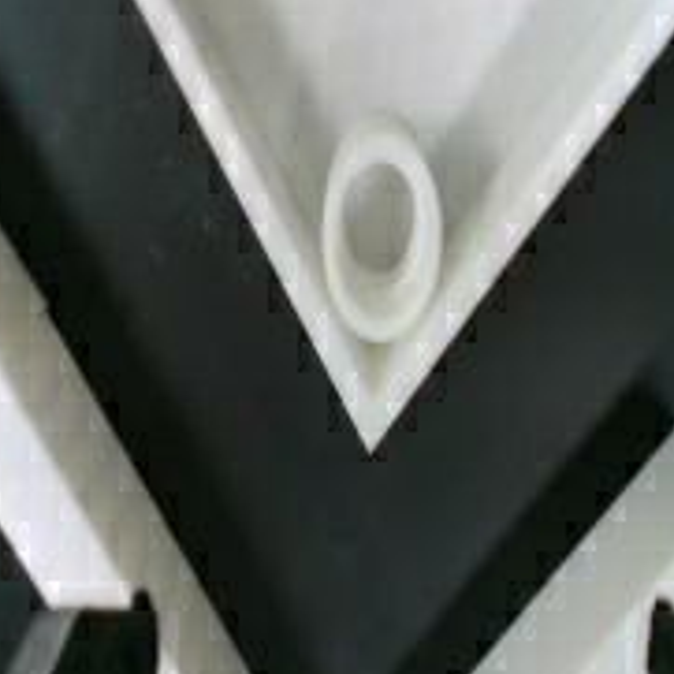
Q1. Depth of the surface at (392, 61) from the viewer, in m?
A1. 0.177

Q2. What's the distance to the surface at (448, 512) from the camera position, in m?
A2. 0.204

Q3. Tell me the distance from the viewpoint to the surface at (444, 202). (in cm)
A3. 18.4

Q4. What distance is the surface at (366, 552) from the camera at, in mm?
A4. 207

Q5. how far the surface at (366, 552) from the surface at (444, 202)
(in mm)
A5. 75

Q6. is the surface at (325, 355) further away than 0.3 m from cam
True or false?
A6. False.

